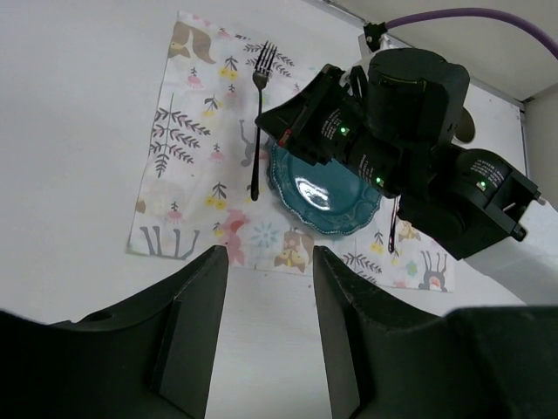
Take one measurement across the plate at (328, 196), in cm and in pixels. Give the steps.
True size ~ 18.3 cm
Edges: (270, 160), (368, 223)
Apparent size = sqrt((368 - 270)**2 + (223 - 160)**2) = 117 px
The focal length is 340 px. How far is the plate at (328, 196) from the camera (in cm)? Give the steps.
Distance = focal length * true size / apparent size = 340 * 18.3 / 117 = 53.2 cm
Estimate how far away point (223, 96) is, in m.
0.490
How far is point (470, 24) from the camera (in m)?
0.663
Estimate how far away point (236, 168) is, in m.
0.476
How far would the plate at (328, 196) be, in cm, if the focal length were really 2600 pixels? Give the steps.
Distance = focal length * true size / apparent size = 2600 * 18.3 / 117 = 406.7 cm
